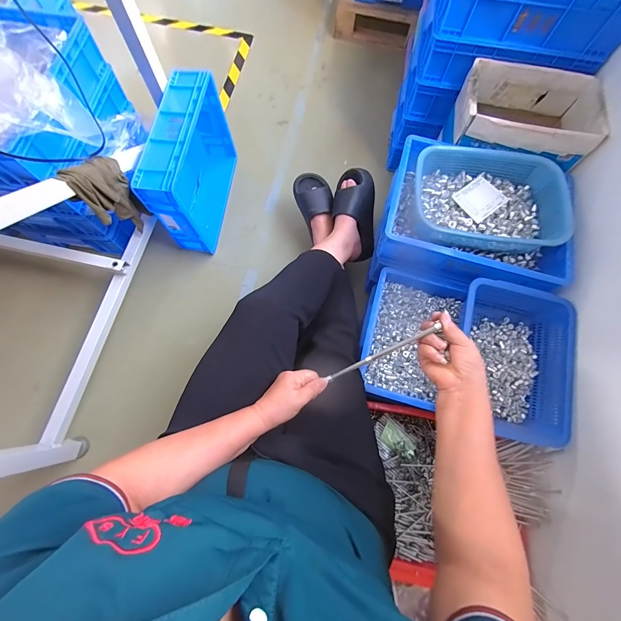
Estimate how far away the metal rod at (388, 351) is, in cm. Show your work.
Edge pixels: (327, 382), (441, 325)
Actual span ≈ 20.0 cm
Apparent span = √((441 - 327)² + (382 - 325)²) = 127 px
Focal length ≈ 300 px
Depth = focal length × actual span / apparent span = 300 × 20.0 / 127 = 47.2 cm
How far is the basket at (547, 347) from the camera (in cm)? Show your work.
Edge pixels: (520, 286), (520, 441)
Actual span ≈ 34.3 cm
Apparent span = 441 - 286 = 155 px
Depth = focal length × actual span / apparent span = 300 × 34.3 / 155 = 66.4 cm
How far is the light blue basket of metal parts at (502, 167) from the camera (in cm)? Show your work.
Edge pixels: (414, 193), (573, 211)
Actual span ≈ 37.7 cm
Apparent span = √((573 - 414)² + (211 - 193)²) = 160 px
Depth = focal length × actual span / apparent span = 300 × 37.7 / 160 = 70.7 cm
